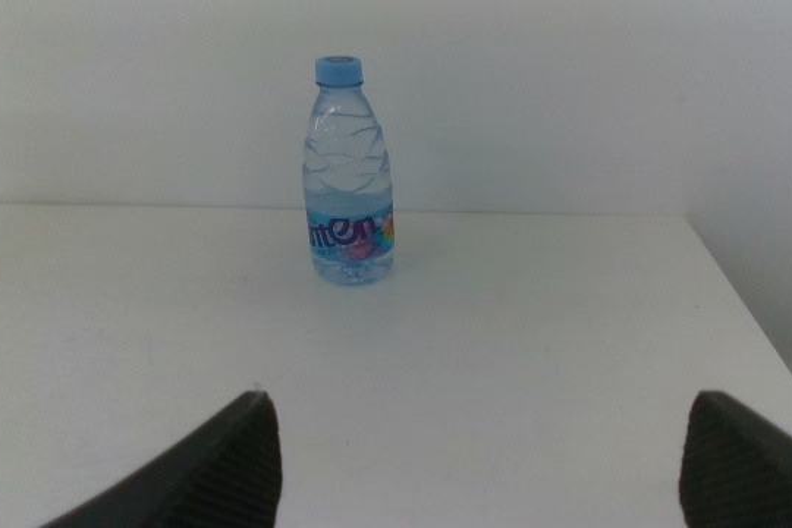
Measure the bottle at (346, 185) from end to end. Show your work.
True span ≈ 16.9 cm
Endpoints: (334, 56), (356, 284)
Span in the image = √((356 - 334)² + (284 - 56)²) = 229 px
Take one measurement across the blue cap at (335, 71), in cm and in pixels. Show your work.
True span ≈ 3.2 cm
Endpoints: (316, 71), (361, 71)
Span in the image = 361 - 316 = 45 px
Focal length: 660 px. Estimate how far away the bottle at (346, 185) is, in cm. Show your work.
Distance = focal length · true span / span in the image = 660 · 16.9 / 229 = 48.7 cm
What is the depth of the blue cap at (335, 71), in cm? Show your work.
Distance = focal length · true span / span in the image = 660 · 3.2 / 45 = 46.9 cm
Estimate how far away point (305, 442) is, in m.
0.365
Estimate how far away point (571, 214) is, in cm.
65.7
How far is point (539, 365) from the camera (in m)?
0.432
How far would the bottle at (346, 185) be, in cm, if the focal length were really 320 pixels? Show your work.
Distance = focal length · true span / span in the image = 320 · 16.9 / 229 = 23.6 cm
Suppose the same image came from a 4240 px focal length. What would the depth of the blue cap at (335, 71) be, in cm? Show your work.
Distance = focal length · true span / span in the image = 4240 · 3.2 / 45 = 301.5 cm
